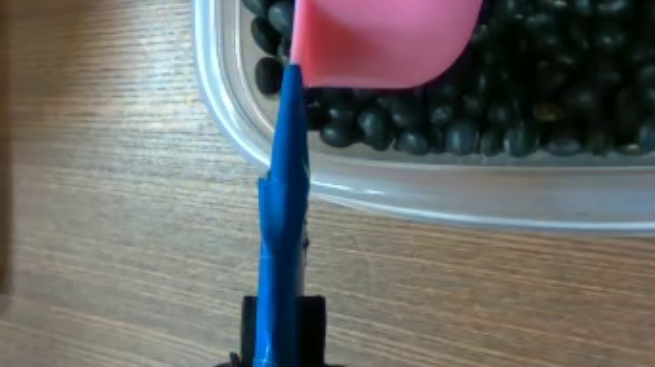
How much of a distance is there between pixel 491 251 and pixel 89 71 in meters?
0.18

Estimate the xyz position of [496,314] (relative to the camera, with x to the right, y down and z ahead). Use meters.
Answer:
(0.053, 0.041, 0.200)

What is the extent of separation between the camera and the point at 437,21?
0.411ft

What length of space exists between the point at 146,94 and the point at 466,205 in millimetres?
165

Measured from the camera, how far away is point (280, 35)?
0.16 meters

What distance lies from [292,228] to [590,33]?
0.11m

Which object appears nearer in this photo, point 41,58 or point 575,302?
point 575,302

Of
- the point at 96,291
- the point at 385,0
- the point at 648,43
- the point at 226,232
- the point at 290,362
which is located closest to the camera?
the point at 290,362

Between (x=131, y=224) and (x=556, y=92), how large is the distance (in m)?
0.18

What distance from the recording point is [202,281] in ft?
0.81

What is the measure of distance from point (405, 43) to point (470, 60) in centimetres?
4.3

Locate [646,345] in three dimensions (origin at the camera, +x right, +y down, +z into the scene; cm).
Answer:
(9.1, 4.6, 18.4)

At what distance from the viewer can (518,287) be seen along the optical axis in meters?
0.20

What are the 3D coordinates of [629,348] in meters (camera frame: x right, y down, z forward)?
(0.087, 0.048, 0.186)

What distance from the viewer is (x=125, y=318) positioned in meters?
0.26

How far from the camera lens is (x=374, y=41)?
0.415ft

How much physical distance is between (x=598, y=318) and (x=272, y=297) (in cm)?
13.7

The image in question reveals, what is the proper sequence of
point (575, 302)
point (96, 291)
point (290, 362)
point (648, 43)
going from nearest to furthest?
1. point (290, 362)
2. point (648, 43)
3. point (575, 302)
4. point (96, 291)

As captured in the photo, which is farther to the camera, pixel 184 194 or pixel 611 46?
pixel 184 194

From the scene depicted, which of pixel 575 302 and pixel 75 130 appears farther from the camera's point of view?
pixel 75 130

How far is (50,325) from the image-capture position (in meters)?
0.28

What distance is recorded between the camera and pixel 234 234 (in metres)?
0.24

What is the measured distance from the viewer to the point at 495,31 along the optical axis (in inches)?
6.64
